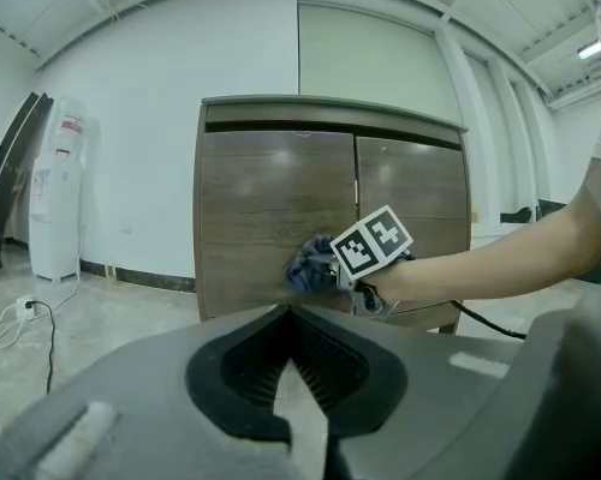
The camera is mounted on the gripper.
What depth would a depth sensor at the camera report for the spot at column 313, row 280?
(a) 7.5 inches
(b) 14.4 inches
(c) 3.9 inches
(b) 14.4 inches
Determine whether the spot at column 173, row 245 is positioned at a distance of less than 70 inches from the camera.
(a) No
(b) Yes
(b) Yes
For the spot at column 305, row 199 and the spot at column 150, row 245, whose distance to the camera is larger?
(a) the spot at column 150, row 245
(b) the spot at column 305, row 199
(a) the spot at column 150, row 245
